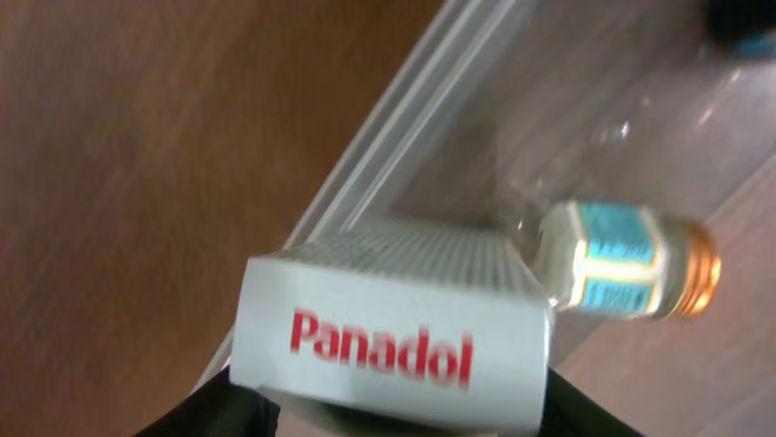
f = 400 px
Which direction and how far sideways to align the fingertips with the container at pixel (628, 262)? A rough figure will do.
Right: 8 centimeters
Tool tip moves 10 centimeters along its heading. Still short of the container at pixel (628, 262) afterwards? (Y/N)
N
